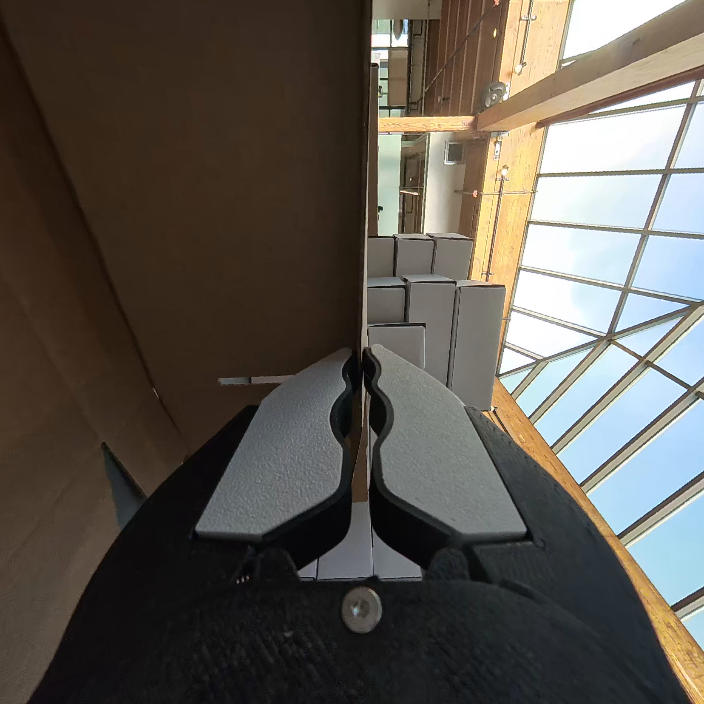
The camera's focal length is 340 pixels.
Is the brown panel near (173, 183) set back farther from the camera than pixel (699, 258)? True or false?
False.

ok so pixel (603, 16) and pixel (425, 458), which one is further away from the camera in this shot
Pixel (603, 16).

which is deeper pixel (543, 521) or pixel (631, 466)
Pixel (631, 466).

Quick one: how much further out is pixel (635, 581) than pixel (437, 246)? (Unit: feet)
10.2 ft.

